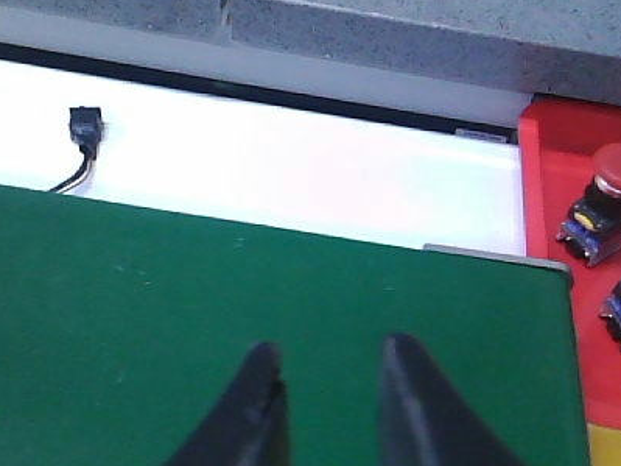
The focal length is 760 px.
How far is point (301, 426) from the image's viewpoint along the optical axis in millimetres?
333

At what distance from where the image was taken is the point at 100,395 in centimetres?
33.4

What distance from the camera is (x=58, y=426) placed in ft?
1.062

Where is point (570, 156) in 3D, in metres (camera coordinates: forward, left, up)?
(0.553, -0.189, 0.056)

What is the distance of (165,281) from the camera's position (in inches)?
14.73

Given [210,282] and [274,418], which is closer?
[274,418]

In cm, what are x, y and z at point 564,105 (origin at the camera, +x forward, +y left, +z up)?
(52.2, -17.5, 8.8)

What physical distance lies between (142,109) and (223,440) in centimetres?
49.3

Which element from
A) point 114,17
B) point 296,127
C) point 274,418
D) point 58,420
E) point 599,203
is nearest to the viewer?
point 274,418

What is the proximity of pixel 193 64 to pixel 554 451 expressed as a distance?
37.0 centimetres

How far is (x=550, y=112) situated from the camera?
0.530 m

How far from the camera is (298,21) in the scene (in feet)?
1.645

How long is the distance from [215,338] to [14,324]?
9.0cm

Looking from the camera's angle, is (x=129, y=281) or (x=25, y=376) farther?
(x=129, y=281)

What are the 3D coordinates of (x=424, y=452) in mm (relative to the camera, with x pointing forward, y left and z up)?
(92, -13, -26)

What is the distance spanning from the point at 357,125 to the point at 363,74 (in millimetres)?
39

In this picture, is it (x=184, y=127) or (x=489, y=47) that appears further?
(x=184, y=127)

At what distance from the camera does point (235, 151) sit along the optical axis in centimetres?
53.6

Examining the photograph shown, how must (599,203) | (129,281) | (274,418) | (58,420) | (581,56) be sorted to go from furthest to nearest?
(581,56), (599,203), (129,281), (58,420), (274,418)

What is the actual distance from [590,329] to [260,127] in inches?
10.30

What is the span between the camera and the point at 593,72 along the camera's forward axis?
494 mm

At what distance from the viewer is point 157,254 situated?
0.384 m

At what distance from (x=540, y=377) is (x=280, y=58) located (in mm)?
296
